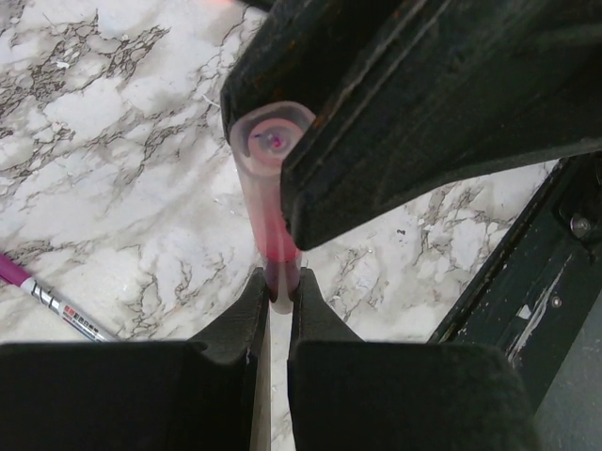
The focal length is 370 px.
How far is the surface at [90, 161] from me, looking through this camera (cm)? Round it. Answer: 29 centimeters
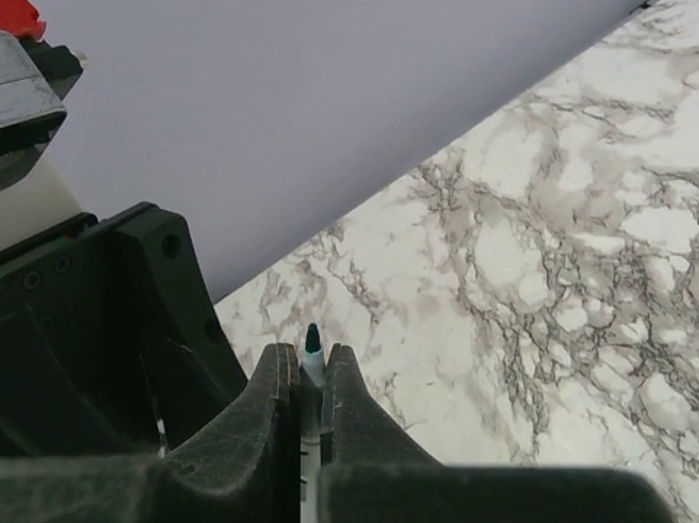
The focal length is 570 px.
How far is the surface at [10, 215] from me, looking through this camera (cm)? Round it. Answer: 16 centimeters
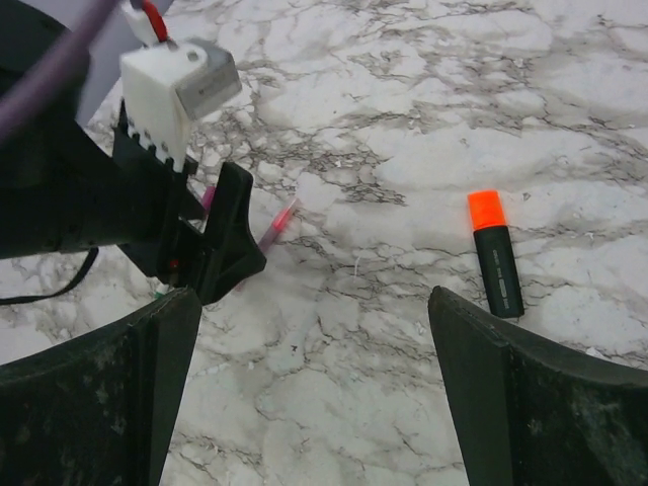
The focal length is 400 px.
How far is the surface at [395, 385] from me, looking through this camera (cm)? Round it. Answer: 32 centimeters
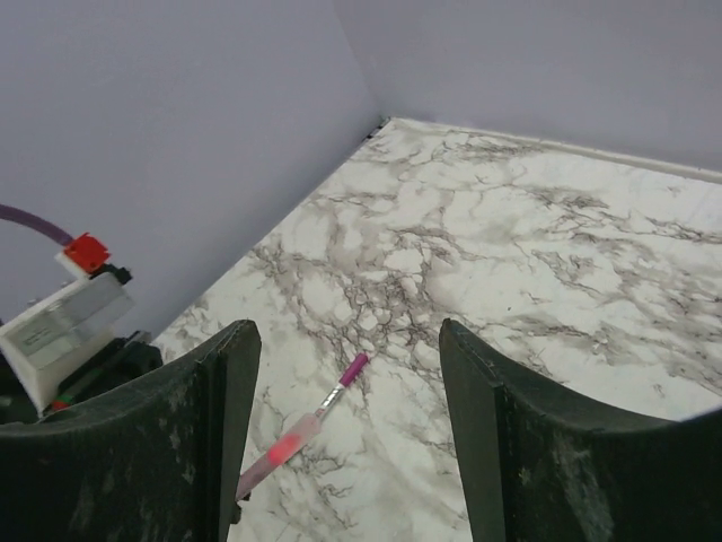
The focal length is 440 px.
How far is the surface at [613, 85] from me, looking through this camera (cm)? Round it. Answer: 50 centimeters
